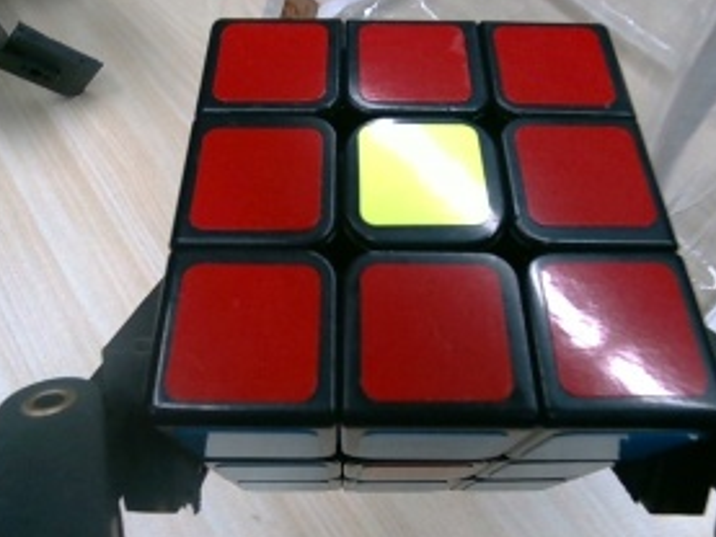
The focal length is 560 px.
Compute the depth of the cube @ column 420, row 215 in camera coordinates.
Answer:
6.8cm
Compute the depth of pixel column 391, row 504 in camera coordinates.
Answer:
20.1cm
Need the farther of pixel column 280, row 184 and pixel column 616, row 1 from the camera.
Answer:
pixel column 616, row 1
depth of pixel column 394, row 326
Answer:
6.0cm
